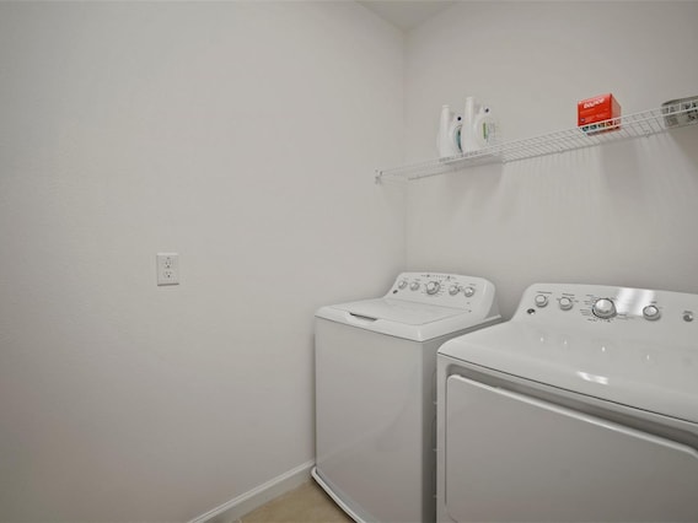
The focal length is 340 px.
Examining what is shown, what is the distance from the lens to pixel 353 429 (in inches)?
57.9

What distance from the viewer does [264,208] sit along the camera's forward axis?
158cm

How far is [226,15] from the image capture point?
145 cm

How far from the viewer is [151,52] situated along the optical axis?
128 centimetres

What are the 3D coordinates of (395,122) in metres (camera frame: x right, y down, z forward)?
(0.30, -0.90, 2.18)

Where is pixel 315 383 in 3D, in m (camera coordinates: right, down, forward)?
(-0.17, 0.64, 1.77)

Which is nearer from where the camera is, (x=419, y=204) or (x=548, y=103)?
(x=548, y=103)

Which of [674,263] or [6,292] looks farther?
[674,263]

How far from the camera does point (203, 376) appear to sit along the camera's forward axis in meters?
1.43

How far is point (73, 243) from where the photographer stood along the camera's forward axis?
3.75ft

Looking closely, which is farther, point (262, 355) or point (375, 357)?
point (262, 355)

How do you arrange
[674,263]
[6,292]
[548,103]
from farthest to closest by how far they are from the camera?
[548,103] → [674,263] → [6,292]

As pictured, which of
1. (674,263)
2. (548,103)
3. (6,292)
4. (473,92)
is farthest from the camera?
(473,92)

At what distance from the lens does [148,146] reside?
1.28 meters

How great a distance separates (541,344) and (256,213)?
1240 millimetres

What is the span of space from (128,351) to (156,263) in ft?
1.11

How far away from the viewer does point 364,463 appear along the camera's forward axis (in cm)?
143

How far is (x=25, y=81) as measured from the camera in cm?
106

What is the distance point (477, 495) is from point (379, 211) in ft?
4.82

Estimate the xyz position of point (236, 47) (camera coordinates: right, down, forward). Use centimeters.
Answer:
(-49, -94, 149)

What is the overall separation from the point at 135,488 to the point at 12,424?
0.47 m

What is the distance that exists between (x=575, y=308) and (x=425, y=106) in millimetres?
1463

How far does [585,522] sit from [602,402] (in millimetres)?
298
